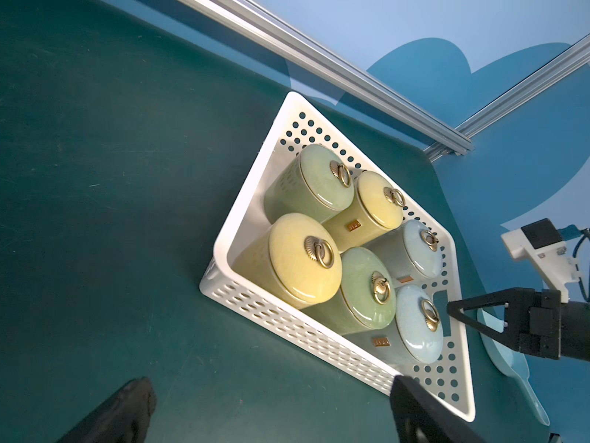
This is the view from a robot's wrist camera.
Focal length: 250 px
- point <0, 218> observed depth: 6.4 in
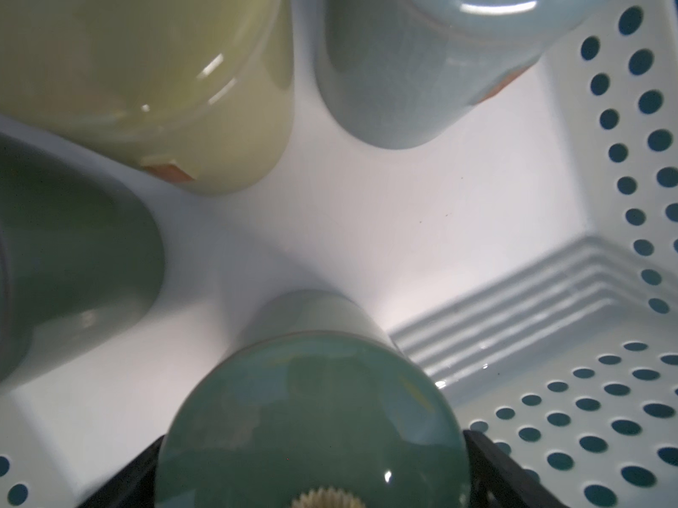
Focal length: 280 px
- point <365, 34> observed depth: 3.2 in
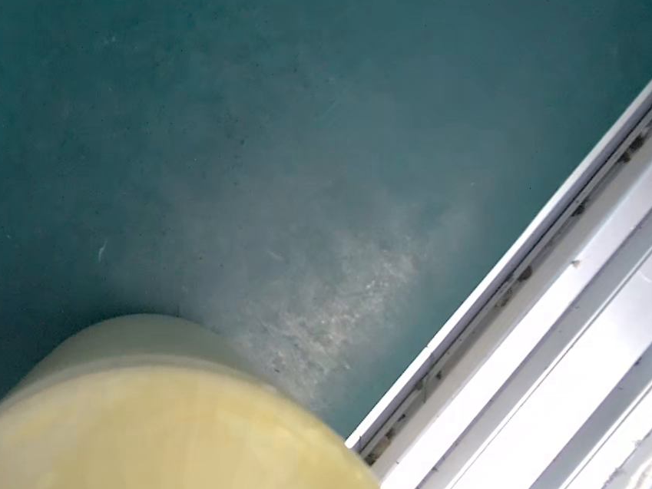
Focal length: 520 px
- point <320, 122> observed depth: 6.9 in
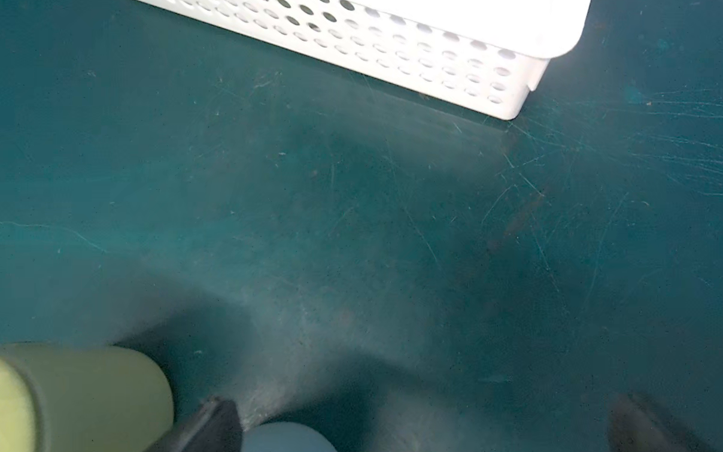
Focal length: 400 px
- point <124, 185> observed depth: 11.4 in
